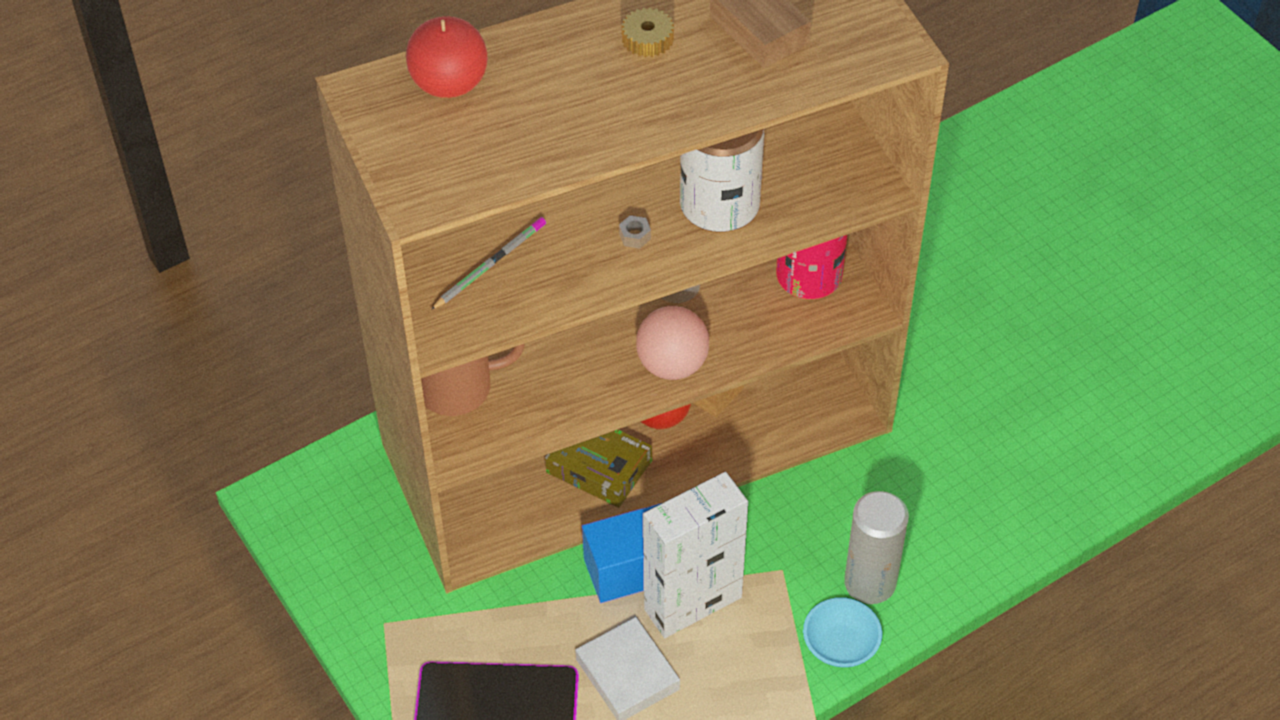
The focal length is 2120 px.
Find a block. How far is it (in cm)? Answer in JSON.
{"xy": [616, 554], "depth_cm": 209.5}
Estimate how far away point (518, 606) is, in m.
2.137
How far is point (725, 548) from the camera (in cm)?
204.4
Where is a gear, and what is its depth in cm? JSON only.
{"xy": [647, 32], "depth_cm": 182.6}
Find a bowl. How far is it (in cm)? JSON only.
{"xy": [842, 632], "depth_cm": 211.4}
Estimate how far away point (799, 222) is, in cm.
195.6
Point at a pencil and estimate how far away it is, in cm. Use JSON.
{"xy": [490, 262], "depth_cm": 192.0}
